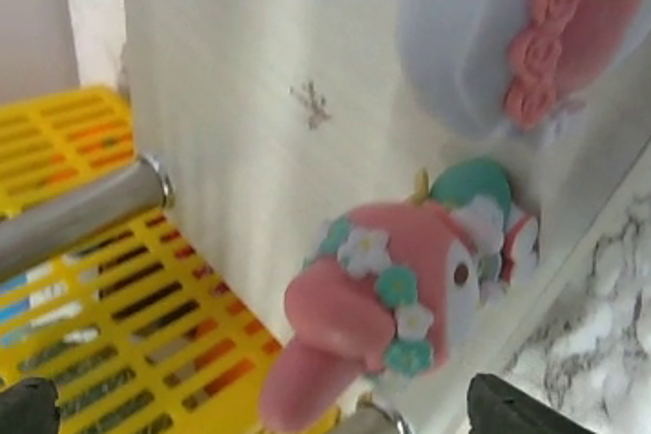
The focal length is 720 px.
### With a tolerance of 0.59 inches, is the gripper pointed at the toy at 400,274? Return a boolean.
false

